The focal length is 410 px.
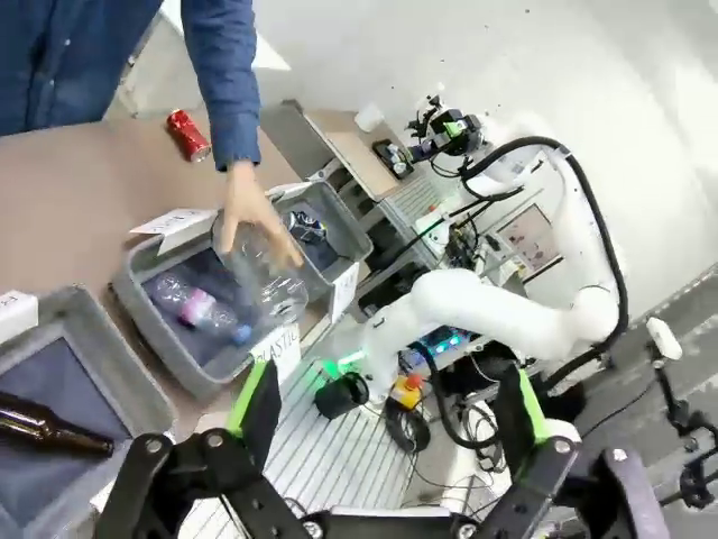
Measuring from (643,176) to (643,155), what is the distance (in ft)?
0.584

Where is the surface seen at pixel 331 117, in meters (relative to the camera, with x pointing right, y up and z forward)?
(-0.151, 0.875, 2.138)

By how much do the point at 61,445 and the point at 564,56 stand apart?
355.7 centimetres

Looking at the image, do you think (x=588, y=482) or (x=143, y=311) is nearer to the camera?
(x=588, y=482)

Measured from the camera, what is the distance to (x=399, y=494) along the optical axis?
920mm

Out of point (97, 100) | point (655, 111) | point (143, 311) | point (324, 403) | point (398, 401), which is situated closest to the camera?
point (143, 311)

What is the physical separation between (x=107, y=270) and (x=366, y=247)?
0.628m

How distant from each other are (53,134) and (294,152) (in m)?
2.635

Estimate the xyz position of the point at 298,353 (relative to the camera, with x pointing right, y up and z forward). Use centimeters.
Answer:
(-10.4, -13.4, 69.2)

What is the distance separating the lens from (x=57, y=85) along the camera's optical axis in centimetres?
53.4

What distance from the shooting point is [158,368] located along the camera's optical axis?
0.531 m

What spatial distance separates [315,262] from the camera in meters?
0.952

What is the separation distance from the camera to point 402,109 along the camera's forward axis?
130.27 inches

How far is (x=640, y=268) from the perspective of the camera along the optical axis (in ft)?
9.786

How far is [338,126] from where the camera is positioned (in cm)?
212.7

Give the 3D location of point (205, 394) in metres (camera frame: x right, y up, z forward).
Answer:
(-0.212, -0.165, 0.520)

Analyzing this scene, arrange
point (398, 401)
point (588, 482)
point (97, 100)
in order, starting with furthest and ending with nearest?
point (398, 401), point (97, 100), point (588, 482)

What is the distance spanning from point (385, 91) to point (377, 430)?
3028mm

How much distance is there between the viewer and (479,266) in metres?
2.485

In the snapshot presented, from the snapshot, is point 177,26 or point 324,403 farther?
point 177,26

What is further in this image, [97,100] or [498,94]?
[498,94]

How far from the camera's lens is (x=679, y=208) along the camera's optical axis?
263.0 centimetres

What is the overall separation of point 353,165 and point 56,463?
1820 millimetres
